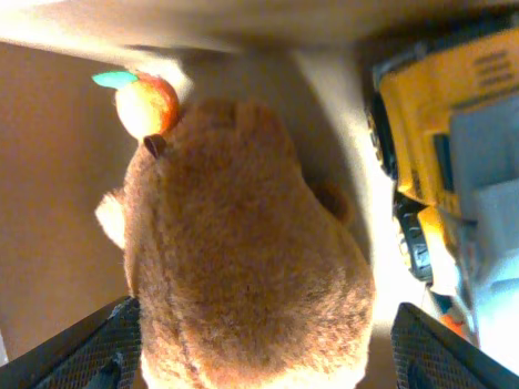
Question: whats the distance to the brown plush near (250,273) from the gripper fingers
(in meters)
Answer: around 0.016 meters

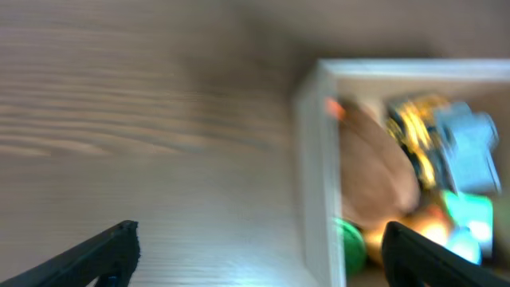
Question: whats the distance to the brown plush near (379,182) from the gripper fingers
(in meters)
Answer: around 0.150 meters

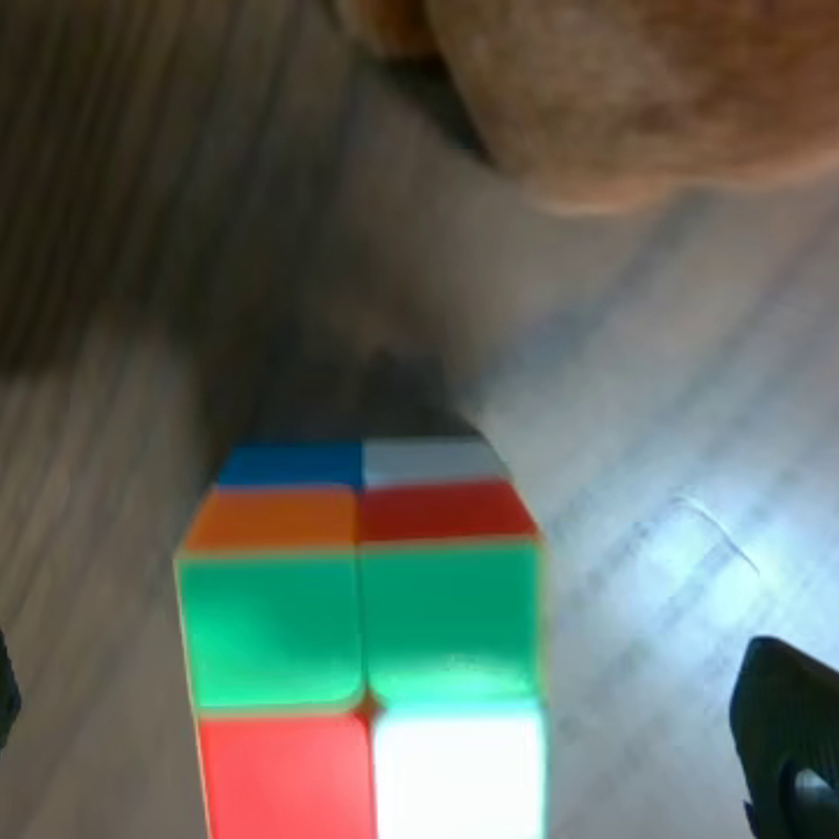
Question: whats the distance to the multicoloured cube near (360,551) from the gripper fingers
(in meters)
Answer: around 0.018 meters

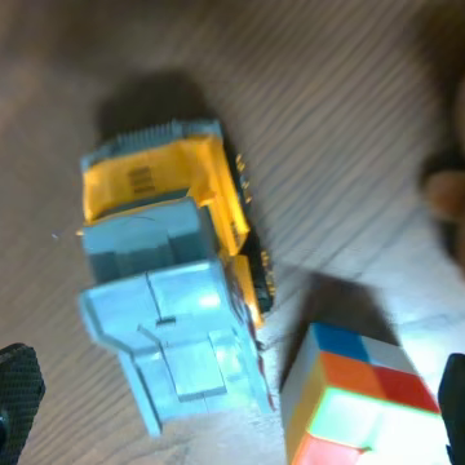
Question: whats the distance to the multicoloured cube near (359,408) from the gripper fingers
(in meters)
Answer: around 0.091 meters

